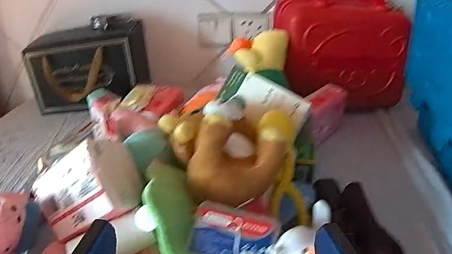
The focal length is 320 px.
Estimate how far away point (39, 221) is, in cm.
35.3
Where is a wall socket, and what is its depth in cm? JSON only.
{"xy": [231, 27], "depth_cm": 67.9}
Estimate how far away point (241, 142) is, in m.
0.345
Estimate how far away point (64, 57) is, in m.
0.611
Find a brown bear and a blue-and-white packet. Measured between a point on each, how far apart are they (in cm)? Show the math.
Brown bear: pixel (234, 157), depth: about 33.0 cm
Blue-and-white packet: pixel (231, 240), depth: about 29.3 cm
Gap in the image plane: about 7.8 cm
Depth gap = 33.0 - 29.3 = 3.7 cm
Total distance = sqrt(gap in the image plane^2 + depth gap^2) = sqrt(7.8^2 + 3.7^2) = 8.6 cm
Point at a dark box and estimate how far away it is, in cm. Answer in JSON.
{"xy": [87, 63], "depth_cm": 62.0}
